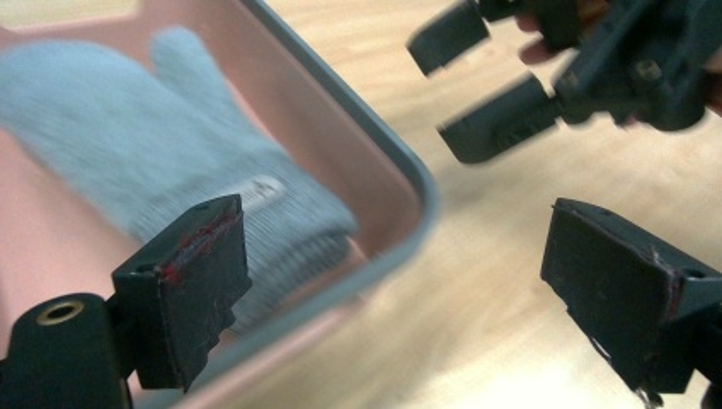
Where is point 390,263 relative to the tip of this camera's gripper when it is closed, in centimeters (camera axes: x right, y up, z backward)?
(0.1, -1.5, -2.5)

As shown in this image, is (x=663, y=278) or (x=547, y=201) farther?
(x=547, y=201)

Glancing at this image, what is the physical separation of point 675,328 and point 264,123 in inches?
10.49

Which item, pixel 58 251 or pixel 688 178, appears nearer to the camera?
pixel 58 251

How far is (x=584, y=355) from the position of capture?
0.222 metres

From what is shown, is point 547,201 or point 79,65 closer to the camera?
point 79,65

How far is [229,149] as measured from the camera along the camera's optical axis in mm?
182

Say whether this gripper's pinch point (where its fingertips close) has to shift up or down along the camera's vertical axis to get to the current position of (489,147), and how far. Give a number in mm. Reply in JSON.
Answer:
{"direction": "up", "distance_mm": 29}

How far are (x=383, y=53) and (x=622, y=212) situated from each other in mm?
269

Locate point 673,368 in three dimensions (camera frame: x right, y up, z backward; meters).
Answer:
(0.055, -0.029, -0.064)

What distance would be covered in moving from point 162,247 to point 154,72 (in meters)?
0.182

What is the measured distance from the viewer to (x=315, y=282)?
0.172 m

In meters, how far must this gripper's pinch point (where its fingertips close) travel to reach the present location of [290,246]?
0.059

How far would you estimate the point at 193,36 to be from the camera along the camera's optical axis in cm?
21.8

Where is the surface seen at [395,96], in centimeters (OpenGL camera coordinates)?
(3.5, 10.2, -34.8)

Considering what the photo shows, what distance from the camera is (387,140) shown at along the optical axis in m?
0.178

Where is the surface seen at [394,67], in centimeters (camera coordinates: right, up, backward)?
(3.6, 14.0, -37.8)

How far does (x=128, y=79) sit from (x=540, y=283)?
0.273 m

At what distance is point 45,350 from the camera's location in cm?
5.1

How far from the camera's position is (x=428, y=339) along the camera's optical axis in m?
0.212

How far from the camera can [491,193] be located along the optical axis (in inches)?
11.53

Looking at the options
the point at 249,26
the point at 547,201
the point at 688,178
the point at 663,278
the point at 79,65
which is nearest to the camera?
the point at 663,278

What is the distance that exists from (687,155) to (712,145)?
0.048 metres

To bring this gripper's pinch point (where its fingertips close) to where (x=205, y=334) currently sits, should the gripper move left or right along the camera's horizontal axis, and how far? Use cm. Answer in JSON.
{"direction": "left", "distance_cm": 4.2}

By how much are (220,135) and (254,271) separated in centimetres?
7.9

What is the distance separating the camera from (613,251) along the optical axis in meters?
0.071

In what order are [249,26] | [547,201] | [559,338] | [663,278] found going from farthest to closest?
1. [547,201]
2. [249,26]
3. [559,338]
4. [663,278]
